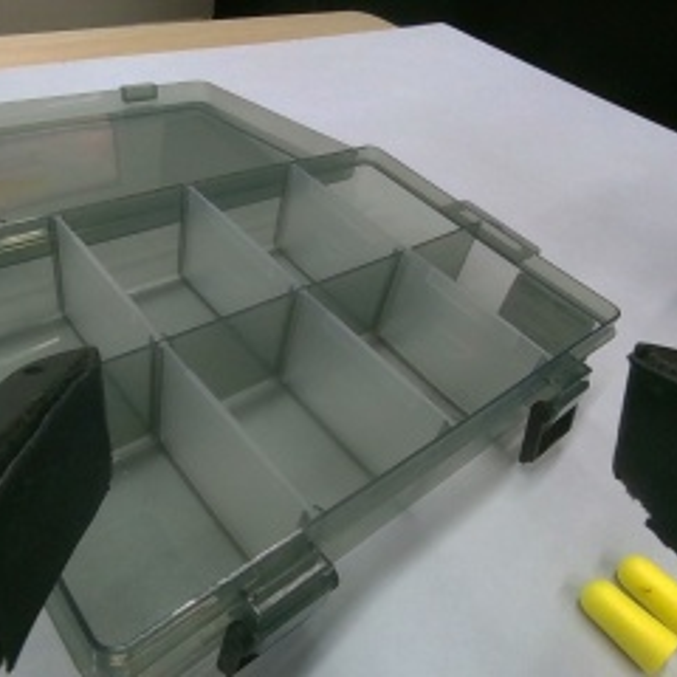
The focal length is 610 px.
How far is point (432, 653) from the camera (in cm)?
15.8
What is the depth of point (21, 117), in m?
0.309
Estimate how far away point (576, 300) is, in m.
0.224
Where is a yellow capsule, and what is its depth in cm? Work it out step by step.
Pixel: (647, 641)
Edge pixels: (611, 640), (642, 606)
Span in pixels = √((642 - 611)² + (640 - 606)²) = 46 px
Real span ≈ 1.2 cm
Depth = focal length · real span / span in pixels = 610 · 1.2 / 46 = 15.9 cm
